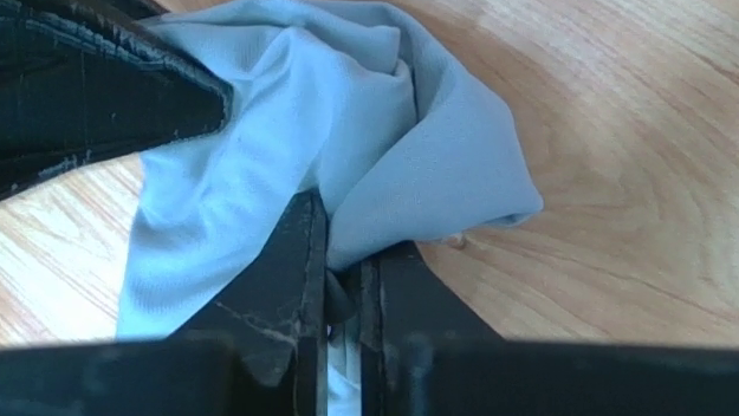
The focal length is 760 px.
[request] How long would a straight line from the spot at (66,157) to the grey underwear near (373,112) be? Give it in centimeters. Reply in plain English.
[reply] About 5.3 cm apart.
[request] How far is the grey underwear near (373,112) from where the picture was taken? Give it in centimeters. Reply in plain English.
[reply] About 12.3 cm.
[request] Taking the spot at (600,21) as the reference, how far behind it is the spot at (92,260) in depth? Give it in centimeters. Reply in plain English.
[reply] Approximately 6.9 cm.
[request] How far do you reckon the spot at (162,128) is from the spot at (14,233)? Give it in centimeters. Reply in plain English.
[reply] Somewhere around 9.7 cm.
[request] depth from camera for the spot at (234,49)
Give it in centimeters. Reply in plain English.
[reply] 13.4 cm, roughly.
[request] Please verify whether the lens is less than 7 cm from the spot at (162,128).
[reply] No.
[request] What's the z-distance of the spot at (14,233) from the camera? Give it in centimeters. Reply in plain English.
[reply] Its depth is about 20.8 cm.
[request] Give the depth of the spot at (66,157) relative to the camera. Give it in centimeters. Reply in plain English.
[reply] 13.0 cm, roughly.
